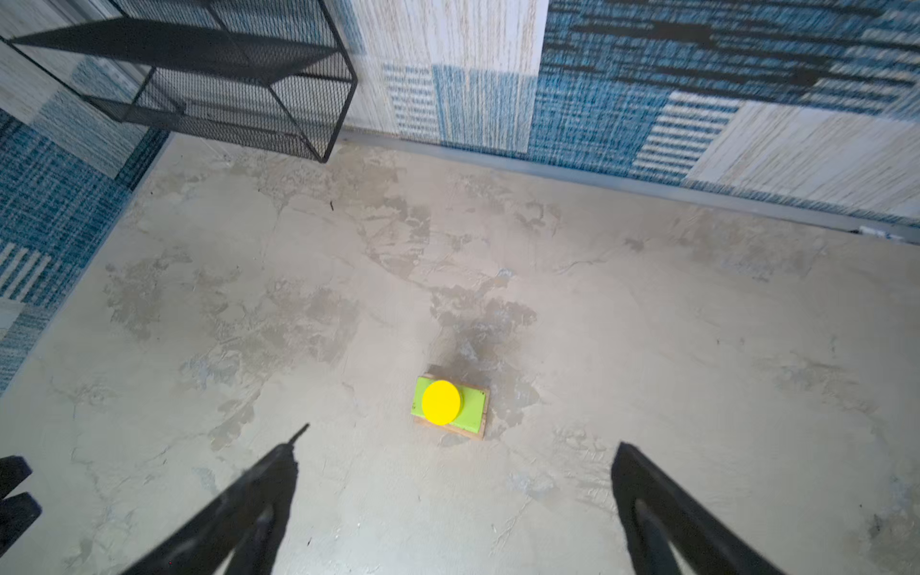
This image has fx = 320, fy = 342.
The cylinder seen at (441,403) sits seventeen centimetres from the gripper's fingertips.
